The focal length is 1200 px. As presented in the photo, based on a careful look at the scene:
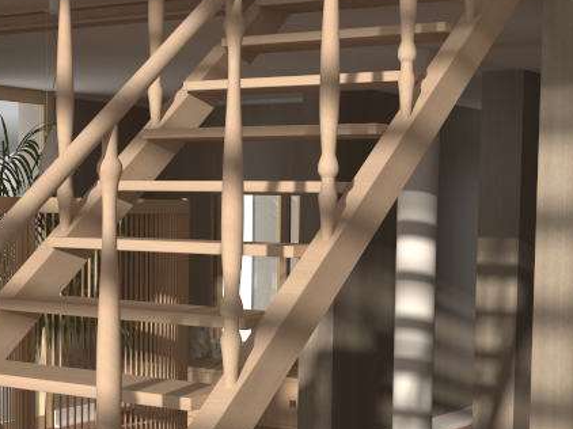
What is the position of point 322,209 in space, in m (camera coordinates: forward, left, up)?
(3.13, -0.09, 0.01)

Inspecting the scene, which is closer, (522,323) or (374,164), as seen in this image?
(374,164)

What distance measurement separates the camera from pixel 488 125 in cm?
682

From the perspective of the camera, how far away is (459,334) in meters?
8.90

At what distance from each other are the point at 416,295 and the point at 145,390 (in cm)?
326

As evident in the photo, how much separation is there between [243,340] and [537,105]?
10.5 ft

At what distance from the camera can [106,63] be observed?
268 inches

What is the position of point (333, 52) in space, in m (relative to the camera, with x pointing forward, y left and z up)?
(3.12, -0.12, 0.41)

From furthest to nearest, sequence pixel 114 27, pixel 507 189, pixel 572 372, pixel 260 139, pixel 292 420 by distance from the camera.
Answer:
pixel 292 420
pixel 507 189
pixel 114 27
pixel 572 372
pixel 260 139

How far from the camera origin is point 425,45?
229 inches

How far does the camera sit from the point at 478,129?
9.08 m

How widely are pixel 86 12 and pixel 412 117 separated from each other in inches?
91.6

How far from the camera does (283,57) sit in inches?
252

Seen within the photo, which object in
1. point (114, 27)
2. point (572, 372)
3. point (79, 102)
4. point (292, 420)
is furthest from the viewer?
point (79, 102)

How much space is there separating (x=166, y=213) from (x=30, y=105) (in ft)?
14.7

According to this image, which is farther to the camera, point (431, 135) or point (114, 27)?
point (114, 27)

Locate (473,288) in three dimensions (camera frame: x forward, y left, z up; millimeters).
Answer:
(9076, -1414, -561)

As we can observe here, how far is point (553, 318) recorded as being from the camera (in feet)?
13.9

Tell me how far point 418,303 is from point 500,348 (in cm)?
103

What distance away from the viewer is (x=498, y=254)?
22.2 ft

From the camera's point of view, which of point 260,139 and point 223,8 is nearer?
point 260,139

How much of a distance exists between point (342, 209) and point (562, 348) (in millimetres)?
1376

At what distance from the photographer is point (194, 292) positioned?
30.6 ft
